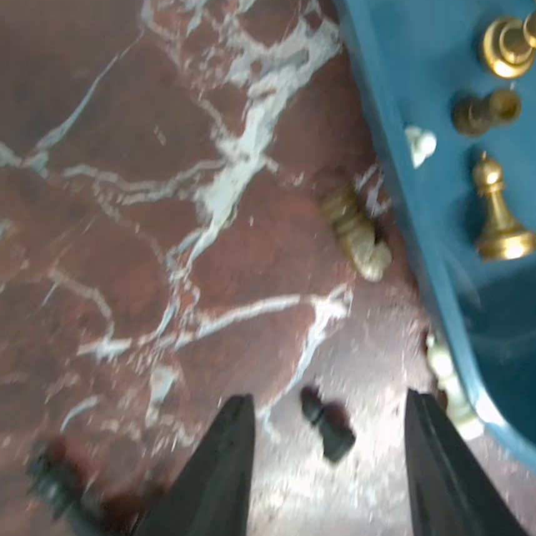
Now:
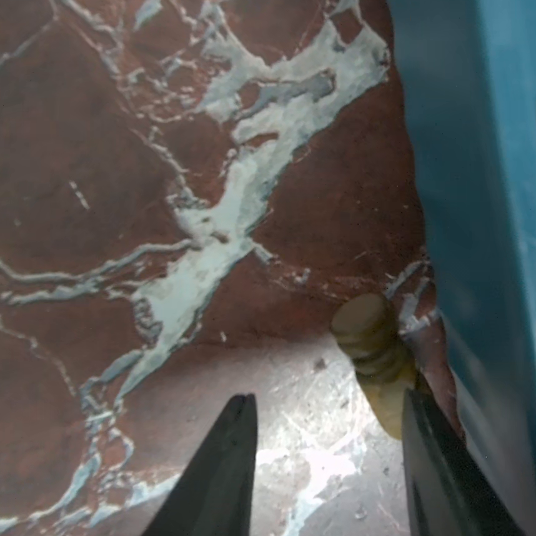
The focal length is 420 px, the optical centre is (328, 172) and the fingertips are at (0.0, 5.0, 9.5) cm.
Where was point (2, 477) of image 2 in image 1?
[121, 315]
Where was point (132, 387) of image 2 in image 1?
[197, 255]
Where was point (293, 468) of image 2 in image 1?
[304, 310]
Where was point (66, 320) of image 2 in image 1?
[155, 213]
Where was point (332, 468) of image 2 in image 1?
[330, 311]
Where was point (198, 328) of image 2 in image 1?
[235, 216]
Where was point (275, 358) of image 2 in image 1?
[285, 235]
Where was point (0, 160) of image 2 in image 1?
[115, 117]
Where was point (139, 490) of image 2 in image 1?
[204, 325]
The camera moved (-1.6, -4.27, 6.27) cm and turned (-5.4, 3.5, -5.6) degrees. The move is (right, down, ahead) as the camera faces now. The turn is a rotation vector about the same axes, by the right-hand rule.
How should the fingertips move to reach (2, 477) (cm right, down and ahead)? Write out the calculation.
Same point in image 1: (121, 315)
Lens distortion: small
With the camera's turn undone = (121, 315) rotated by (5.4, -3.5, 5.6) degrees = (83, 254)
Parallax in y = 254 - 477 = -223 px
Pixels from centre = 254 - 172 = 82 px
Depth = (focal length · move down - pixels from centre · move ahead) / parallax = (420 · (-4.27) - 82 · 6.27) / (-223) = (-1793.4 - 514.14) / (-223) = -2307.54 / (-223) = 10.3 cm
Right of the camera ≈ -8.0 cm
Down from the camera ≈ 7.0 cm
Offset = (right, down, depth) - fingertips = (-8.0, 7.0, 10.3) - (0.0, 5.0, 9.5) = (-8.0, 2.0, 0.8) cm
Would the fingertips close on that exact spot? no
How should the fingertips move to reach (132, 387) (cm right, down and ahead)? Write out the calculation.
Same point in image 1: (197, 255)
Lens distortion: small
With the camera's turn undone = (197, 255) rotated by (5.4, -3.5, 5.6) degrees = (164, 201)
Parallax in y = 201 - 387 = -186 px
Pixels from centre = 201 - 172 = 29 px
Depth = (focal length · move down - pixels from centre · move ahead) / parallax = (420 · (-4.27) - 29 · 6.27) / (-186) = (-1793.4 - 181.83) / (-186) = -1975.23 / (-186) = 10.6 cm
Right of the camera ≈ -5.0 cm
Down from the camera ≈ 5.1 cm
Offset = (right, down, depth) - fingertips = (-5.0, 5.1, 10.6) - (0.0, 5.0, 9.5) = (-5.0, 0.1, 1.1) cm
Would the fingertips close on that exact spot? maybe
